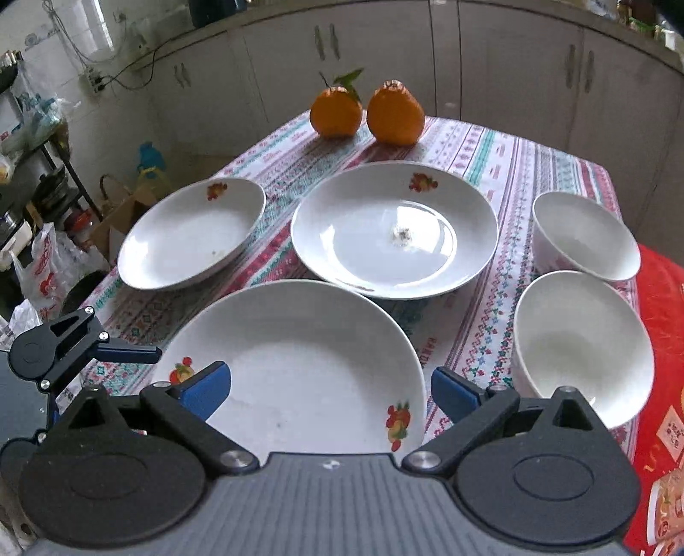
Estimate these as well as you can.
### Say the depth of the spot at pixel <549, 365>.
[A] 355mm [B] 184mm
B

### Range to the spot at pixel <421, 254>?
[A] 273mm [B] 1658mm [C] 497mm [D] 908mm
A

### Find the depth of the spot at pixel <377, 432>.
[A] 177mm [B] 357mm [C] 88mm [D] 718mm
A

